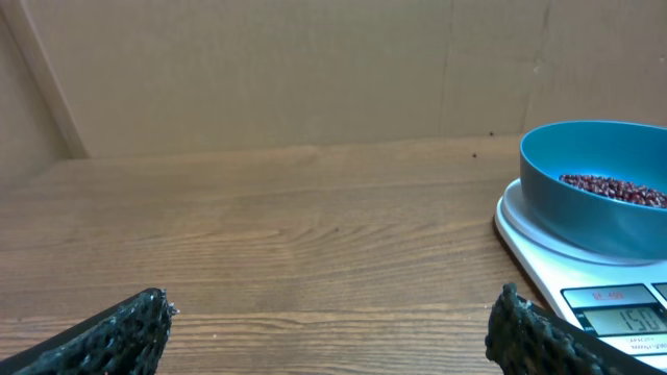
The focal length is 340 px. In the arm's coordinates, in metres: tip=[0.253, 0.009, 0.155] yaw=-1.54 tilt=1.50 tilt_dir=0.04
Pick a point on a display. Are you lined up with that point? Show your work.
Display: at (623, 321)
Where the gripper would land if lowered vertically: below the image
Error right in the image: about 0.206 m
Error up in the image: about 0.102 m
Image right, in the arm's axes = (cos(yaw), sin(yaw)) = (cos(-1.54), sin(-1.54)) = (0.031, -1.000)
Image up, in the arm's axes = (-sin(yaw), cos(yaw)) = (1.000, 0.031)
Move = error right * image right + error up * image up = 0.206 * (0.031, -1.000) + 0.102 * (1.000, 0.031) = (0.108, -0.203) m
New position = tip + move = (0.253, 0.009) + (0.108, -0.203) = (0.361, -0.194) m
Length of the move = sqrt(0.108^2 + (-0.203)^2) = 0.230 m
Lined up (within 0.02 m)? 0.230 >= 0.02, so no
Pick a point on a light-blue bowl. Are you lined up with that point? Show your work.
Light-blue bowl: at (610, 149)
Where the gripper would land if lowered vertically: below the image
Error right in the image: about 0.287 m
Error up in the image: about 0.264 m
Image right, in the arm's axes = (cos(yaw), sin(yaw)) = (cos(-1.54), sin(-1.54)) = (0.031, -1.000)
Image up, in the arm's axes = (-sin(yaw), cos(yaw)) = (1.000, 0.031)
Move = error right * image right + error up * image up = 0.287 * (0.031, -1.000) + 0.264 * (1.000, 0.031) = (0.273, -0.279) m
New position = tip + move = (0.253, 0.009) + (0.273, -0.279) = (0.526, -0.270) m
Length of the move = sqrt(0.273^2 + (-0.279)^2) = 0.390 m
Lined up (within 0.02 m)? 0.390 >= 0.02, so no
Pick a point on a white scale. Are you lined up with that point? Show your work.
White scale: at (602, 291)
Where the gripper would land if lowered vertically: below the image
Error right in the image: about 0.207 m
Error up in the image: about 0.128 m
Image right, in the arm's axes = (cos(yaw), sin(yaw)) = (cos(-1.54), sin(-1.54)) = (0.031, -1.000)
Image up, in the arm's axes = (-sin(yaw), cos(yaw)) = (1.000, 0.031)
Move = error right * image right + error up * image up = 0.207 * (0.031, -1.000) + 0.128 * (1.000, 0.031) = (0.134, -0.203) m
New position = tip + move = (0.253, 0.009) + (0.134, -0.203) = (0.387, -0.194) m
Length of the move = sqrt(0.134^2 + (-0.203)^2) = 0.243 m
Lined up (within 0.02 m)? 0.243 >= 0.02, so no
